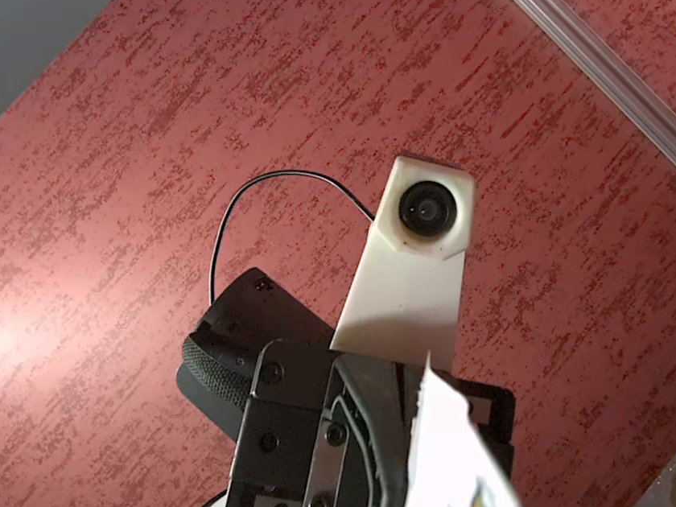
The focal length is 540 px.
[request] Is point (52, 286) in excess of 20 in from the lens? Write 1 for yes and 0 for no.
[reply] 1
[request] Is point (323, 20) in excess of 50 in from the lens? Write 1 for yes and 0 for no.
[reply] 0
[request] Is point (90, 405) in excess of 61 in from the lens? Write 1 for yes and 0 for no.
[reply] 0
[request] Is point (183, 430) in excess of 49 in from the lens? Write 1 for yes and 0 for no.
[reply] 0
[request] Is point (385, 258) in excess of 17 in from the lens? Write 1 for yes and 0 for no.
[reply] 0
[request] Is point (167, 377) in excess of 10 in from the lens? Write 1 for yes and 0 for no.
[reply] 1
